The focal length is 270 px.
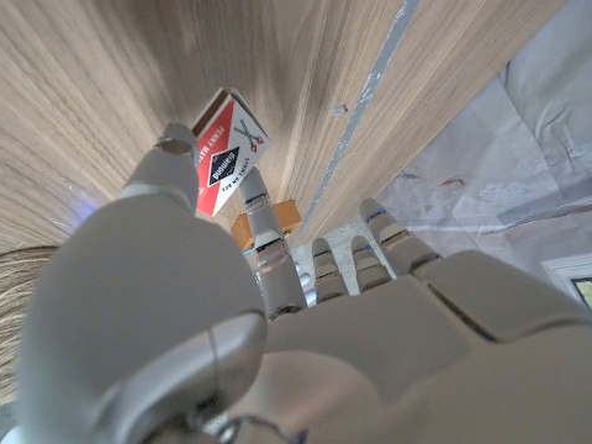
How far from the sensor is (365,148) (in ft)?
1.346

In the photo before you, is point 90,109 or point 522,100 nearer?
point 90,109

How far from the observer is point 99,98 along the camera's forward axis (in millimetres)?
150

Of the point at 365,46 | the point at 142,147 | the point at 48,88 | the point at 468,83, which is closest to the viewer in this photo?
the point at 48,88

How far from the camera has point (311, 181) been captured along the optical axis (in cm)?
42.1

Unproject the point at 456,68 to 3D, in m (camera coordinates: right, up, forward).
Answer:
(0.188, 0.165, 0.327)

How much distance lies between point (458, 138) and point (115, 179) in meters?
0.521

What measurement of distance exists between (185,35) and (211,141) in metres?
0.060

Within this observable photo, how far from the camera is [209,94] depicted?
184 mm

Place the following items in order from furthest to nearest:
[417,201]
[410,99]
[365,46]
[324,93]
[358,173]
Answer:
[417,201], [358,173], [410,99], [324,93], [365,46]

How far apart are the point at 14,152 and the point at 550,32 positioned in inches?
20.83

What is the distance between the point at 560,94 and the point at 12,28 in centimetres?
50.4

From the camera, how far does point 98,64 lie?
0.445 feet

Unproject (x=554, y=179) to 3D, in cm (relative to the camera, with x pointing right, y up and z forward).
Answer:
(35.1, 5.3, 37.8)

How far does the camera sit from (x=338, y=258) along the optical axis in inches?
35.44

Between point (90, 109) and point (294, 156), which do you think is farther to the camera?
point (294, 156)

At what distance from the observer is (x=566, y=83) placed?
1.110ft

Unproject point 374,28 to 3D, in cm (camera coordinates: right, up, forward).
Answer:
(5.8, 13.1, 20.7)

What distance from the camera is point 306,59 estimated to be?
200mm

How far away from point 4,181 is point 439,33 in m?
0.345

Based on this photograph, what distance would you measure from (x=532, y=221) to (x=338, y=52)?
1.331ft

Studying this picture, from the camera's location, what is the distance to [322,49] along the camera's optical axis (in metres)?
0.199

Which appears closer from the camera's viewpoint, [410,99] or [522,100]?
[410,99]
